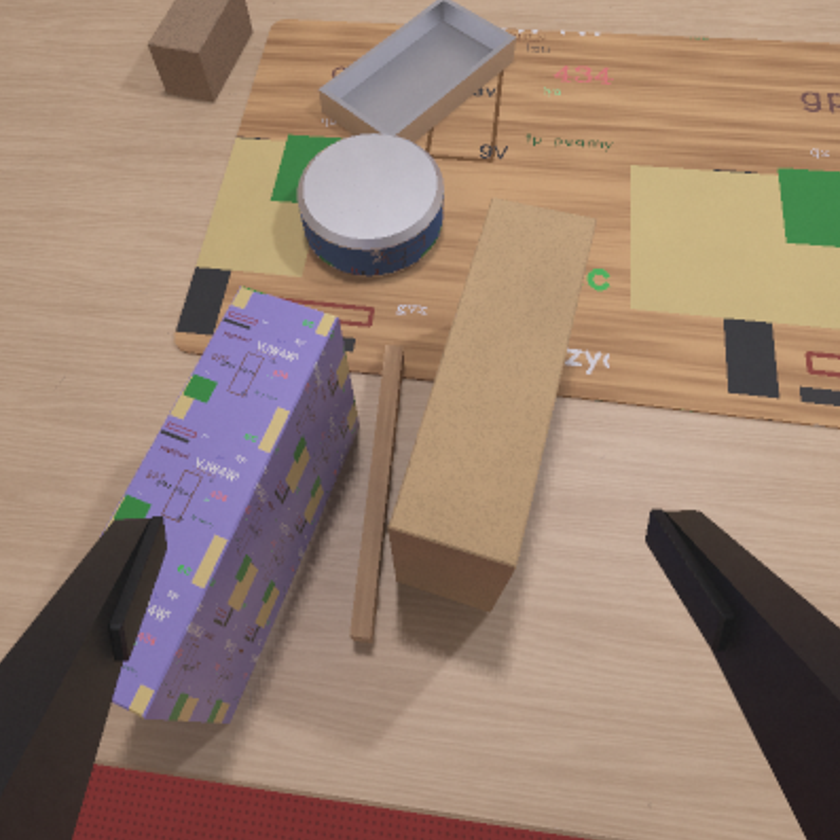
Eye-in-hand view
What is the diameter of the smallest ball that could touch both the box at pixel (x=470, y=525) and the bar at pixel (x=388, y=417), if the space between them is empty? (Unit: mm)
8 mm
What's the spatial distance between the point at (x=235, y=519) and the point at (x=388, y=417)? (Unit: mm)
132 mm
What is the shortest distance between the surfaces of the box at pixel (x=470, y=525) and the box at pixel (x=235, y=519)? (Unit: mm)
42 mm
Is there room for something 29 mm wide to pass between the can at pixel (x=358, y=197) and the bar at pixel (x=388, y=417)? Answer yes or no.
yes
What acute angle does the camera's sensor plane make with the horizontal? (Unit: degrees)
22°
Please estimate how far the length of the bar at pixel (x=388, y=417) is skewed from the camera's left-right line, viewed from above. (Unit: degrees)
85°
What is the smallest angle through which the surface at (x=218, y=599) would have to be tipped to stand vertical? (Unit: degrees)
0°
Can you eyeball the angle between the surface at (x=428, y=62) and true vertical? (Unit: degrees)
90°
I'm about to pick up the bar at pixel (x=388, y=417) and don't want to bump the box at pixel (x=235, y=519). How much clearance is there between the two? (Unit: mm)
10 mm
